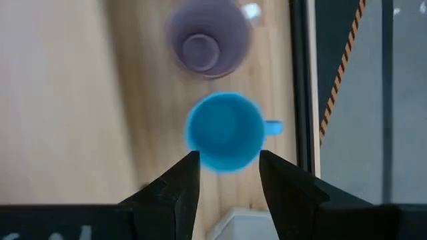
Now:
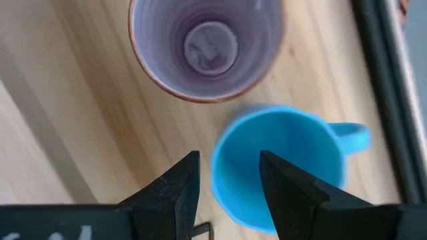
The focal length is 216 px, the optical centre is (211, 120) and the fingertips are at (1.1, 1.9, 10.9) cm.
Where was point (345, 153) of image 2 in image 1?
[268, 133]
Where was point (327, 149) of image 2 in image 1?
[257, 128]
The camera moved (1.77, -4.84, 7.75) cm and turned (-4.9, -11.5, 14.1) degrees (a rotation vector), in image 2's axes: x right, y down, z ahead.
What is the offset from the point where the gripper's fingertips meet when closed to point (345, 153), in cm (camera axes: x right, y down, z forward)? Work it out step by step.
In image 1: (268, 133)
Lens distortion: small
Corrected for the turn = (268, 133) rotated by (4.9, 11.5, -14.1) degrees = (317, 94)
Shift in y = 94 - 153 = -59 px
Pixels from centre = 94 - 120 = -26 px
Depth = (focal length * move down - pixels from centre * move ahead) / shift = (216 * (-4.84) - (-26) * 7.75) / (-59) = (-1045.44 - (-201.5)) / (-59) = -843.94 / (-59) = 14.3 cm
Right of the camera ≈ 9.0 cm
Down from the camera ≈ 2.2 cm
Offset = (right, down, depth) - fingertips = (9.0, 2.2, 14.3) - (1.1, 1.9, 10.9) = (7.9, 0.3, 3.4) cm
Between the fingers? no
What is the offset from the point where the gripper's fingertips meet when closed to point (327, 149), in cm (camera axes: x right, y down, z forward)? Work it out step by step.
In image 1: (257, 128)
Lens distortion: small
Corrected for the turn = (257, 128) rotated by (4.9, 11.5, -14.1) degrees = (303, 92)
Shift in y = 92 - 149 = -57 px
Pixels from centre = 92 - 120 = -28 px
Depth = (focal length * move down - pixels from centre * move ahead) / shift = (216 * (-4.84) - (-28) * 7.75) / (-57) = (-1045.44 - (-217)) / (-57) = -828.44 / (-57) = 14.5 cm
Right of the camera = (x - centre x) * depth / focal length = (327 - 211) * 14.5 / 216 = 7.8 cm
Down from the camera = (y - centre y) * depth / focal length = (149 - 120) * 14.5 / 216 = 1.9 cm
Offset = (right, down, depth) - fingertips = (7.8, 1.9, 14.5) - (1.1, 1.9, 10.9) = (6.7, 0.0, 3.6) cm
Between the fingers? no
